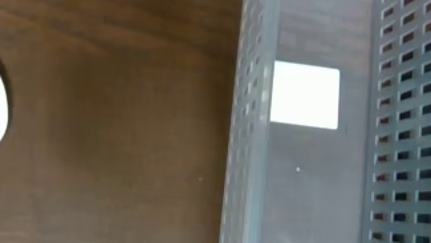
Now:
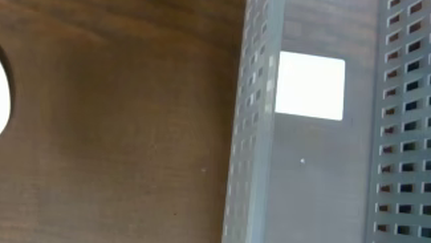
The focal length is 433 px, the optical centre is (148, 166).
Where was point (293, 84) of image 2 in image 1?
[289, 94]
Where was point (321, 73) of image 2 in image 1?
[316, 83]
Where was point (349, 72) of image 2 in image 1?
[343, 81]
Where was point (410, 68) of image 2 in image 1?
[403, 78]
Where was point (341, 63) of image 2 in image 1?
[336, 72]
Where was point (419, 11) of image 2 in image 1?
[412, 22]
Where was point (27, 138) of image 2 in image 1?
[24, 148]
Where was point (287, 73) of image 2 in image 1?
[281, 83]
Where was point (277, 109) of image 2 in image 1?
[272, 119]
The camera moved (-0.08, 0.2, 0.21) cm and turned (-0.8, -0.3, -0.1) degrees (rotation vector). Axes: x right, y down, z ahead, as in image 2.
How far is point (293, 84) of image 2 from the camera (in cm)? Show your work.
Same point in image 1: (289, 94)
Lens distortion: small
Without the rotation = (289, 94) rotated by (0.8, 0.3, 0.1) degrees = (292, 88)
Parallax in y = 88 - 84 = 4 px, too small to triangulate
Depth ≈ 31.0 cm
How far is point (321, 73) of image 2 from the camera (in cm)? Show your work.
Same point in image 1: (316, 83)
Lens distortion: small
Without the rotation = (316, 83) rotated by (0.8, 0.3, 0.1) degrees = (319, 77)
Parallax in y = 77 - 73 = 4 px, too small to triangulate
Depth ≈ 31.4 cm
